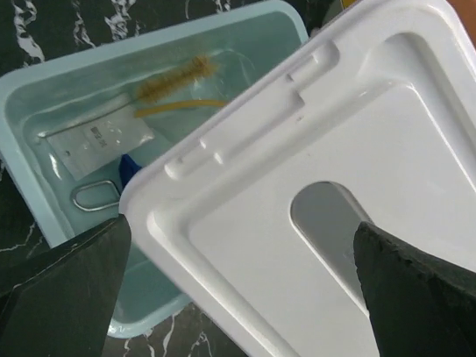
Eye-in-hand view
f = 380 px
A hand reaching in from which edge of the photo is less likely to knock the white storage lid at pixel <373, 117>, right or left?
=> left
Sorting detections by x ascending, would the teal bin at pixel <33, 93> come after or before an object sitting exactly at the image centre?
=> before
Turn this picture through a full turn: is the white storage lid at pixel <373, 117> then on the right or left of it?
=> right
